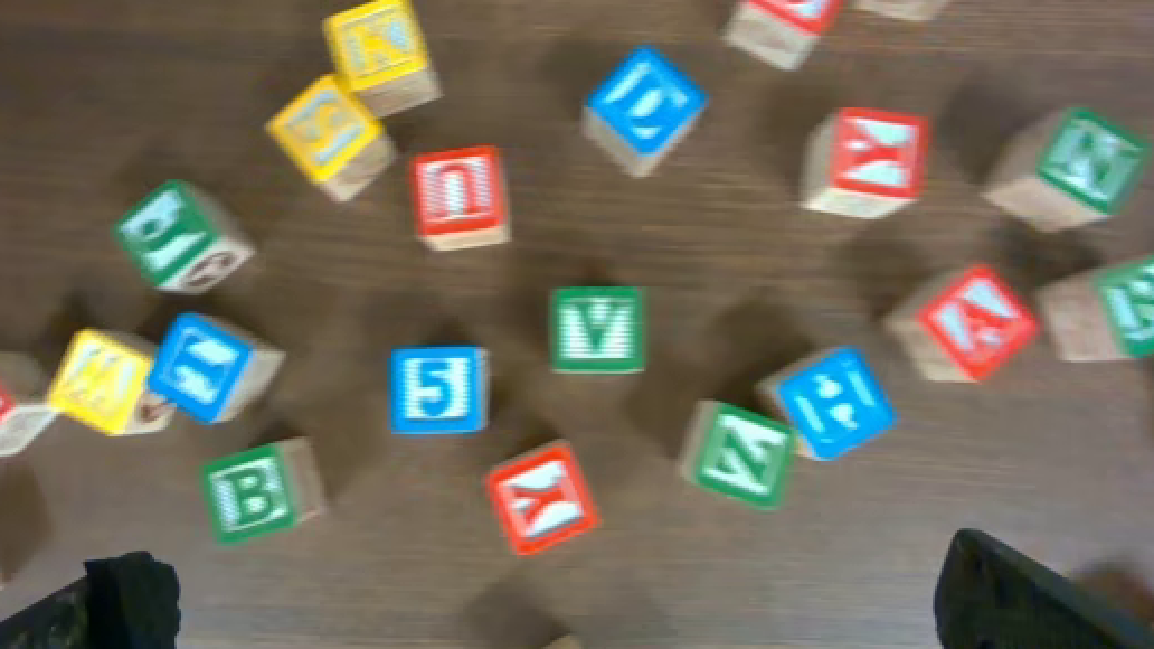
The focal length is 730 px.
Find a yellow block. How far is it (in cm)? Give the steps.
Location: (372, 32)
Edge pixels: (335, 57), (420, 28)
Apparent size = √((420 - 335)² + (57 - 28)²) = 90 px
Physical size ≈ 3.3 cm
Depth = focal length × physical size / apparent size = 730 × 3.3 / 90 = 26.8 cm
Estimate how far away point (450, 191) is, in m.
0.260
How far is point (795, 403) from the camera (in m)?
0.249
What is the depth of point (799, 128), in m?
0.286
